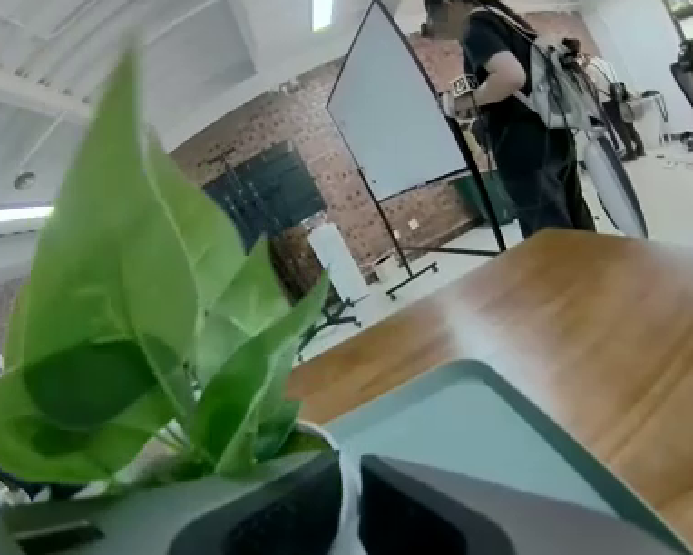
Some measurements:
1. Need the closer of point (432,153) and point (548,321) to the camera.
Point (548,321).
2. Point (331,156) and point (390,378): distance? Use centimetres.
310.1 cm.
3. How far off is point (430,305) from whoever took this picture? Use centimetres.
39.4 cm.
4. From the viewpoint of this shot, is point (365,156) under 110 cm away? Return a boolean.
False
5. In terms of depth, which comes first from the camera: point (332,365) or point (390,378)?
Point (390,378).
